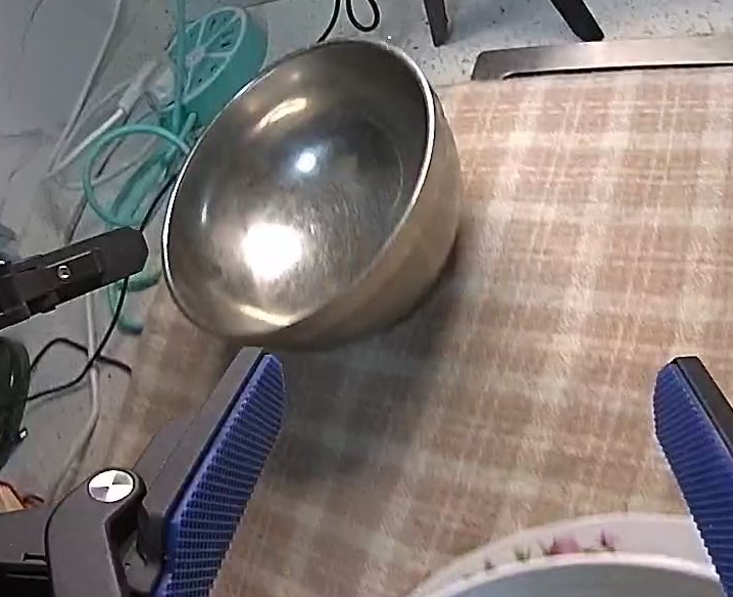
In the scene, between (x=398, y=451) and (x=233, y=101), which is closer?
(x=398, y=451)

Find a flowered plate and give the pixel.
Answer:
(543, 549)

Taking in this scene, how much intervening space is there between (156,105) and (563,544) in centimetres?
44.4

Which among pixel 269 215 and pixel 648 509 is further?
pixel 269 215

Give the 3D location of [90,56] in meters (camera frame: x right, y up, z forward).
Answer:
(-0.283, 0.224, 0.550)

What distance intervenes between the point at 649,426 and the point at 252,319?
175 millimetres

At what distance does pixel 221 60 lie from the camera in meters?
0.476

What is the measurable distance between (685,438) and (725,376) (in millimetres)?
129

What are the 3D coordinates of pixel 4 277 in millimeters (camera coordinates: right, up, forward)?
(-111, 2, 171)

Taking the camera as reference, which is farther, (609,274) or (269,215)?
(269,215)

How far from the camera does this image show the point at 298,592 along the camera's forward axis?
269 millimetres

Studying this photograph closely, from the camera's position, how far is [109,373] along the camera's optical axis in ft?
1.458

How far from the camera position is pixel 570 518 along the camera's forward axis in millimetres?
219

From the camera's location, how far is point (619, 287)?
239 mm

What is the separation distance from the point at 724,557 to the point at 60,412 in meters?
0.492

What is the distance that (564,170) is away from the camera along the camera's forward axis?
0.273 m

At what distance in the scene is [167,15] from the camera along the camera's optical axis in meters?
0.602

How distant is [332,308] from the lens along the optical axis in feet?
0.731
